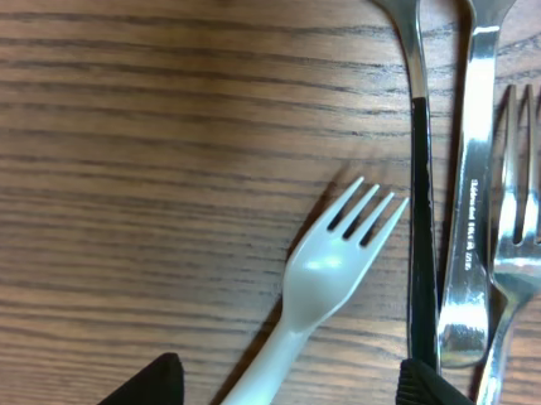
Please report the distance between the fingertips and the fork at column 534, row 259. Roughly 84 mm.
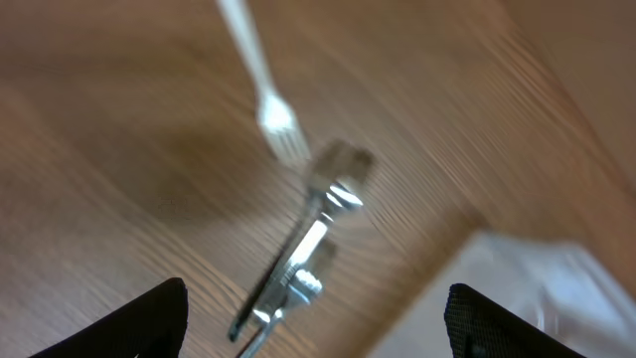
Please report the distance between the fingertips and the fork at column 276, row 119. Roughly 206 mm.
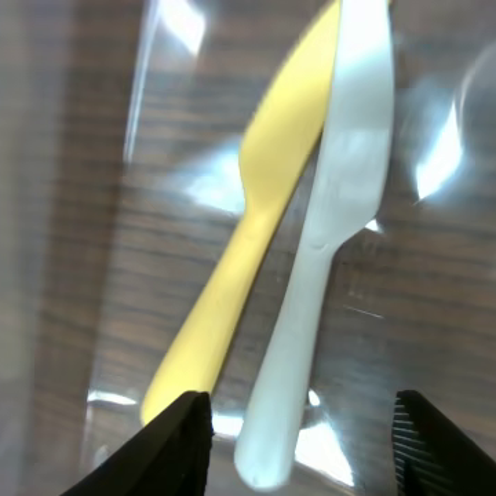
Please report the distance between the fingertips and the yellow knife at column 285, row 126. Roughly 88 mm.
